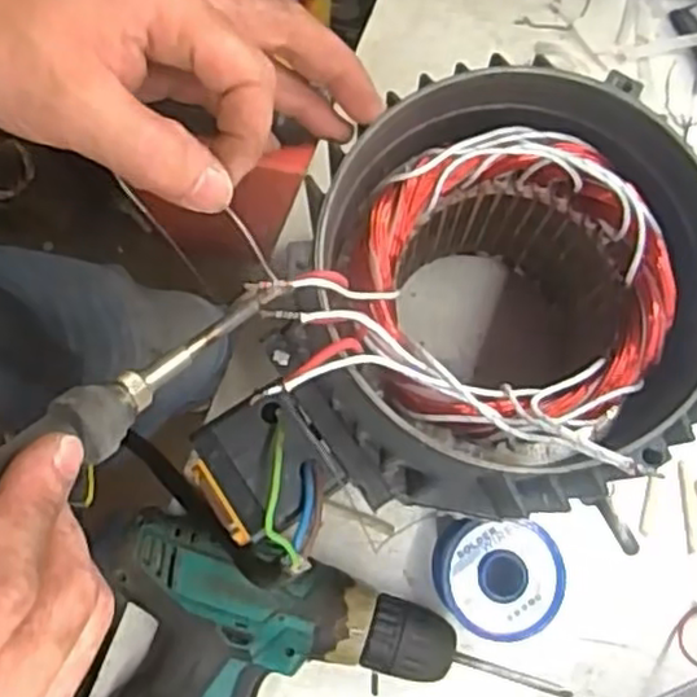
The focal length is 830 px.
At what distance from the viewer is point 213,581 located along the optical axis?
1.461ft

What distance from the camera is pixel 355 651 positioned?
445 mm

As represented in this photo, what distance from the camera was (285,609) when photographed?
44.4 cm

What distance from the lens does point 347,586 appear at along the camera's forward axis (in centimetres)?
45.5

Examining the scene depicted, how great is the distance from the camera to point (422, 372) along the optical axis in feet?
1.06

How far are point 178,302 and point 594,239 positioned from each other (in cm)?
51.8

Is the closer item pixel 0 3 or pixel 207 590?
pixel 0 3

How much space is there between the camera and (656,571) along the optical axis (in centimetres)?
49.0

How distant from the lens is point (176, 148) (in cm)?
26.8

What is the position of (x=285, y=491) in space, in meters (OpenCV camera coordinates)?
(-0.027, 0.061, 0.357)

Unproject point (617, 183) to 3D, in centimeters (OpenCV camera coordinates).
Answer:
(11.2, -6.9, 33.8)

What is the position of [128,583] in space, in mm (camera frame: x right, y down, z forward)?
(-116, 125, 450)

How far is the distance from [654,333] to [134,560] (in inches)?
11.41

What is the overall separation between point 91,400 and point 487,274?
328 millimetres

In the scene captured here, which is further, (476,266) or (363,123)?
(476,266)

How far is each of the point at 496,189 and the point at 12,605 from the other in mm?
265

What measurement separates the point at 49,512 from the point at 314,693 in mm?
312

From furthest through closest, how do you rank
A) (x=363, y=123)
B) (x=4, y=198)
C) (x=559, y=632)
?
(x=4, y=198)
(x=559, y=632)
(x=363, y=123)

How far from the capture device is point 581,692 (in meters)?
0.48

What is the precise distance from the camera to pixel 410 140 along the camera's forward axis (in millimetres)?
363

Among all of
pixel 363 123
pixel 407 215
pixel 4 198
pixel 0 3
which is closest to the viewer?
pixel 0 3

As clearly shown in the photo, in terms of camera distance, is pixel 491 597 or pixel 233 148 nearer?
pixel 233 148

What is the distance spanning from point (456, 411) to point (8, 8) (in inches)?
8.24
